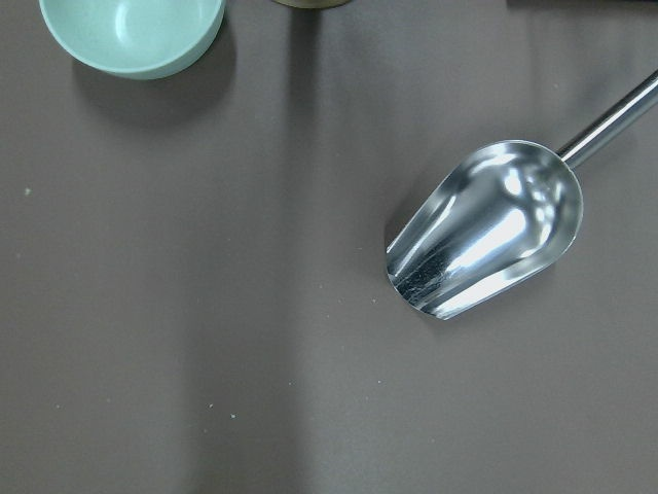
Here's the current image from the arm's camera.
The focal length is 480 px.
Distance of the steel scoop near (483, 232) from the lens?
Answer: Approximately 356 mm.
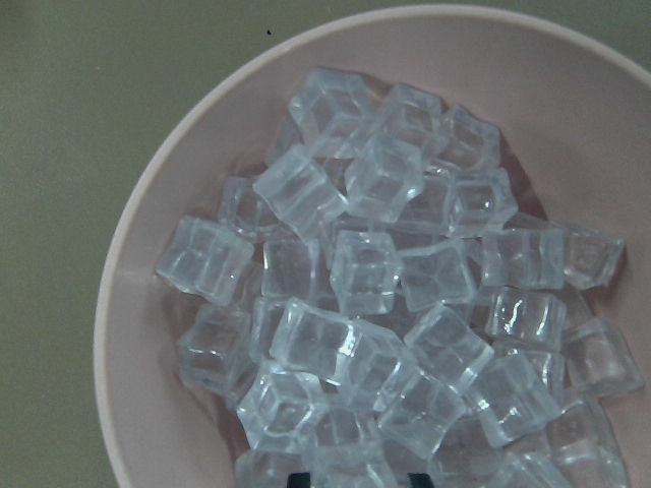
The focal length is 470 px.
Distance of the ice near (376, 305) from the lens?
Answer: Approximately 167 mm.
